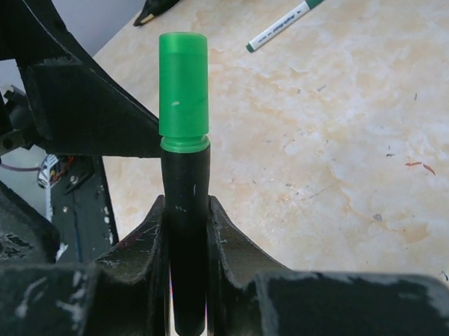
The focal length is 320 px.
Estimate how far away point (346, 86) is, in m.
0.337
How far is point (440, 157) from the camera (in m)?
0.258
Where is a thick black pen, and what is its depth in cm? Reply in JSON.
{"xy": [183, 65], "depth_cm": 9.2}
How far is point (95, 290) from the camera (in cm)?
3.6
